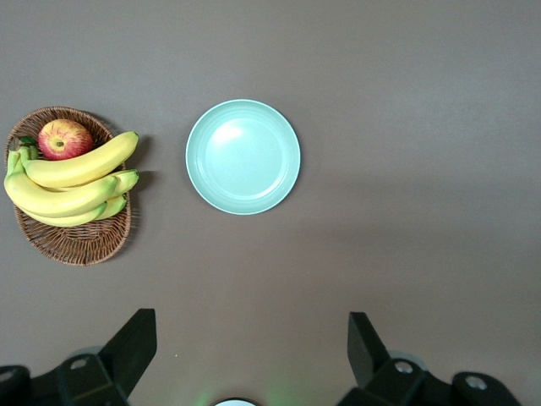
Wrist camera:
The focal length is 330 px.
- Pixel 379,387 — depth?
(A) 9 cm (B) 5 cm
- A
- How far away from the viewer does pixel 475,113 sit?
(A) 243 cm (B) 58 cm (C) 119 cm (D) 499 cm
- B
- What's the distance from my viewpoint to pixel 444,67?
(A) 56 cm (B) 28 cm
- A
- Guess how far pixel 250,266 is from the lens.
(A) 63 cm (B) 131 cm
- A
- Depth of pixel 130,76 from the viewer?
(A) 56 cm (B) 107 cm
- A
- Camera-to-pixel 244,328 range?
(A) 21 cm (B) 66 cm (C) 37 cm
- B
